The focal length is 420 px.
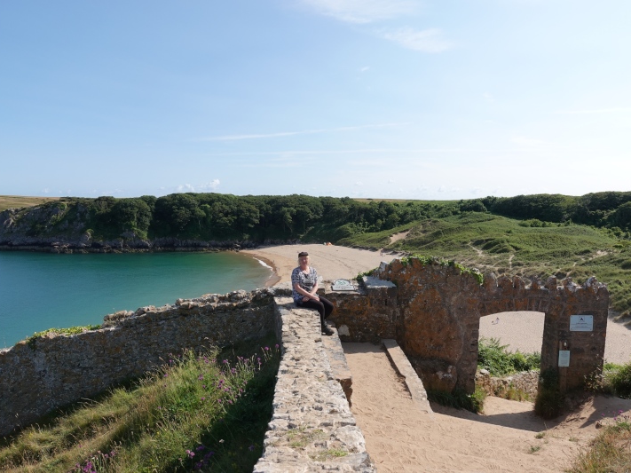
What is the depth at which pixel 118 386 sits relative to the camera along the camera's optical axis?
9.11 meters

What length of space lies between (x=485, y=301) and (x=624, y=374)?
3.91 meters

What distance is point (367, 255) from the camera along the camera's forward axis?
50.9 meters

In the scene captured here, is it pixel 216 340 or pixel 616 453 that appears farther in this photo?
pixel 216 340

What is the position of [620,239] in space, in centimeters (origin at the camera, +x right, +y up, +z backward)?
(2972, -28, -4106)

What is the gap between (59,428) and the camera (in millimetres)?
8167

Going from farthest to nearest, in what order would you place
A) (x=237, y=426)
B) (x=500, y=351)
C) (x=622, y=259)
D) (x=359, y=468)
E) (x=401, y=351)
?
(x=622, y=259)
(x=500, y=351)
(x=401, y=351)
(x=237, y=426)
(x=359, y=468)

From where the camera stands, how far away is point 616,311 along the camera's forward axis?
21251 mm

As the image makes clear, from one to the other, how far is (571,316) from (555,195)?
62306mm

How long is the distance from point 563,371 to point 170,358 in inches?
356

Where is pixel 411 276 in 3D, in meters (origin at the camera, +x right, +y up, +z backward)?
(2.21, -0.93, -9.71)

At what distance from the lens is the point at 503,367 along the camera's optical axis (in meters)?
13.3

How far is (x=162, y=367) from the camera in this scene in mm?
8826

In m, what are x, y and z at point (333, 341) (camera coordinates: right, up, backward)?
(0.31, -1.85, -7.41)

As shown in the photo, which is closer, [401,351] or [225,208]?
[401,351]

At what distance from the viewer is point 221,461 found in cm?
422

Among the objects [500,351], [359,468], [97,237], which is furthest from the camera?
[97,237]

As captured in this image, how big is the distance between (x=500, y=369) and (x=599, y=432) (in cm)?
597

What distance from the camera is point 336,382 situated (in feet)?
15.6

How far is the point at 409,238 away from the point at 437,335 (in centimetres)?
4663

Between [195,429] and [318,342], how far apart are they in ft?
6.75

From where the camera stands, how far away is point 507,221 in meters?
55.5

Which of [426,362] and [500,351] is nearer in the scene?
[426,362]
